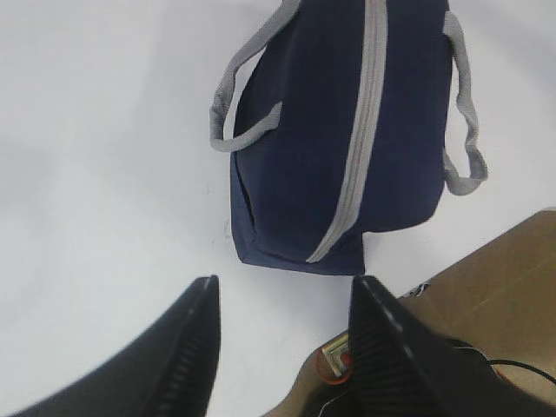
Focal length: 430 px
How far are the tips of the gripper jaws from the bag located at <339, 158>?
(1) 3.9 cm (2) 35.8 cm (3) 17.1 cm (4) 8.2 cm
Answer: 3
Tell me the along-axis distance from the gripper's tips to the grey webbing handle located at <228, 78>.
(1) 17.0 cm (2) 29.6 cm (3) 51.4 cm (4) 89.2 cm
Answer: 2
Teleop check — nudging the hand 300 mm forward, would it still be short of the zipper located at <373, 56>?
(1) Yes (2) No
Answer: 2
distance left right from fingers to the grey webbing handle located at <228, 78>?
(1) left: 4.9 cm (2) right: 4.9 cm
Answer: 1
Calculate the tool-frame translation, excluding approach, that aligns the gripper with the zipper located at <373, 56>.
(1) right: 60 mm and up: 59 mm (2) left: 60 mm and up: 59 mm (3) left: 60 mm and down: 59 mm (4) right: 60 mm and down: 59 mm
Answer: 1
